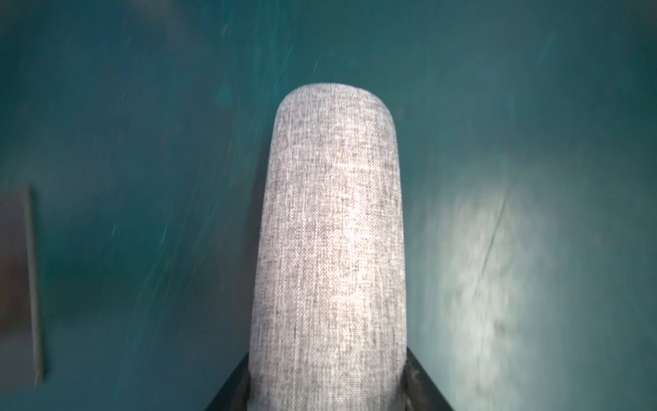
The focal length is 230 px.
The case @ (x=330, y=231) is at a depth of 7.7 centimetres.
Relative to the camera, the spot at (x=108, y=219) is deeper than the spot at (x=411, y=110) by 2.4 centimetres.
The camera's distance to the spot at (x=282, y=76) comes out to 16.0 centimetres.
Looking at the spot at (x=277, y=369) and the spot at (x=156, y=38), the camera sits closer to the spot at (x=277, y=369).
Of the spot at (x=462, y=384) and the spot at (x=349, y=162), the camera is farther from the spot at (x=462, y=384).
